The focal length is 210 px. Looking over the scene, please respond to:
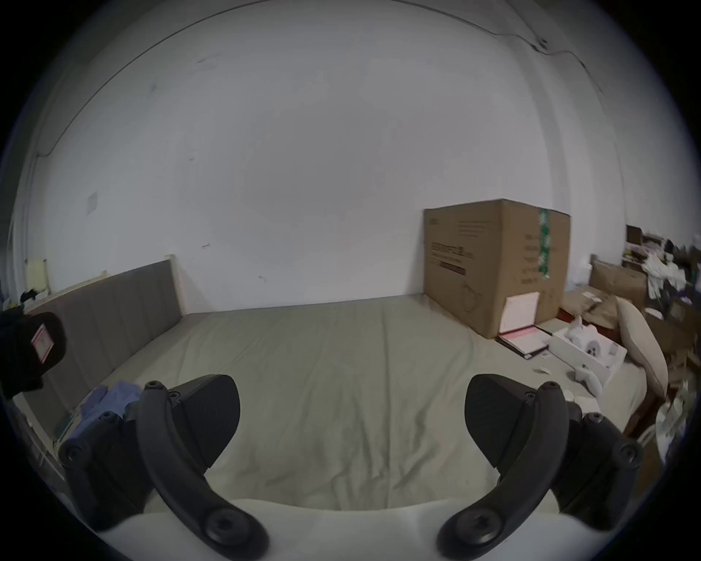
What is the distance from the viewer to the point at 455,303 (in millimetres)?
853

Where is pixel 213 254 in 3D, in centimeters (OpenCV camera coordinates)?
(-77.6, -15.1, 100.4)

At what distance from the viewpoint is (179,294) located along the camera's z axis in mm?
1014

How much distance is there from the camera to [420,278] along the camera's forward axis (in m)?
1.195

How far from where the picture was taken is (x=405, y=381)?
498mm

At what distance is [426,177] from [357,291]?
77.4 cm

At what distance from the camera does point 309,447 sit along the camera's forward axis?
0.317m

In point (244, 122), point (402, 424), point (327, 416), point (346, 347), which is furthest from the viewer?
point (244, 122)

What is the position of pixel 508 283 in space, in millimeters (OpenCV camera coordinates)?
(551, 9, 587)

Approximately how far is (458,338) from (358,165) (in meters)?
0.950

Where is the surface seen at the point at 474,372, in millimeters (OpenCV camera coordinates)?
(344, 255, 475)

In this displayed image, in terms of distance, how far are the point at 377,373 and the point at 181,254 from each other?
124.1cm

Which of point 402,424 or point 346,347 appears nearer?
point 402,424

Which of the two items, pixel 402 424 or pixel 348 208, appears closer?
pixel 402 424

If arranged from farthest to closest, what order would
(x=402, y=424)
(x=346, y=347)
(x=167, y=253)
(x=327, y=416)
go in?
1. (x=167, y=253)
2. (x=346, y=347)
3. (x=327, y=416)
4. (x=402, y=424)

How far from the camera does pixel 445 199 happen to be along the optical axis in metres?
1.083

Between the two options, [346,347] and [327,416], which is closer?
[327,416]

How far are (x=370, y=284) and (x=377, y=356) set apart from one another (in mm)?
579

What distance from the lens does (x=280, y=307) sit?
44.29 inches

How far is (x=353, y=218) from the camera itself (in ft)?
3.503

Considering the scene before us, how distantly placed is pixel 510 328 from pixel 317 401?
72.7cm

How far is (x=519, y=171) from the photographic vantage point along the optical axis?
1.054 meters

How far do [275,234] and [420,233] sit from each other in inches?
31.49
